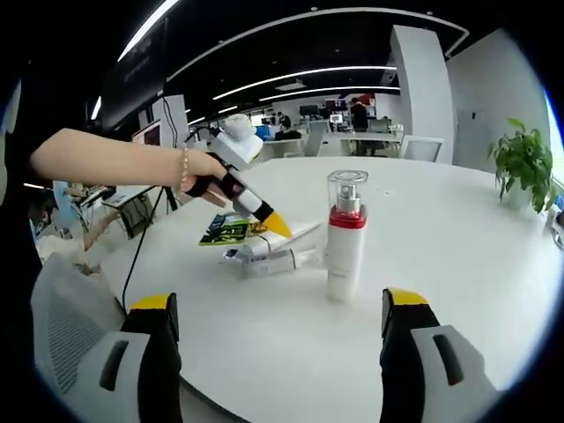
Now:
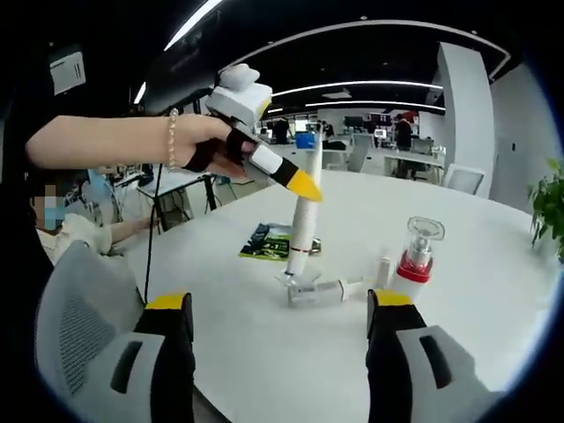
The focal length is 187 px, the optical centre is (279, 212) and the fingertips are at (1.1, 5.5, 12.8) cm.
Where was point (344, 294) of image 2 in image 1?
[296, 262]
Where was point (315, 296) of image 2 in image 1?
[267, 264]
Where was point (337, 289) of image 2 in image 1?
[288, 257]
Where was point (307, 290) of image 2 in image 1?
[259, 259]
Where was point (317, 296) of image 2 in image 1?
[269, 264]
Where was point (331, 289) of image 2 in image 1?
[283, 257]
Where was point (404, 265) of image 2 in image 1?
[335, 215]
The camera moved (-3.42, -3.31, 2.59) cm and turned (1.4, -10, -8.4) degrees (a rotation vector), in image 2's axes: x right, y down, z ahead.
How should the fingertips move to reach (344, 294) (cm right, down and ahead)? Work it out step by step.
Match in image 1: (296, 262)
Lens distortion: too large to triangulate
Depth by eye ~ 25.3 cm
Right of the camera ~ 9.9 cm
Down from the camera ~ 12.6 cm
Offset = (right, down, depth) - fingertips = (9.9, 12.6, 25.3) - (1.1, 5.5, 12.8) = (8.8, 7.1, 12.5) cm
Between the fingers? no
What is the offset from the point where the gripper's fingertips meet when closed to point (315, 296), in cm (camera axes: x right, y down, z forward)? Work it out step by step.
Match in image 1: (267, 264)
Lens distortion: too large to triangulate
Depth by eye ~ 25.5 cm
Right of the camera ~ 5.3 cm
Down from the camera ~ 12.6 cm
Offset = (right, down, depth) - fingertips = (5.3, 12.6, 25.5) - (1.1, 5.5, 12.8) = (4.2, 7.1, 12.7) cm
Between the fingers? no
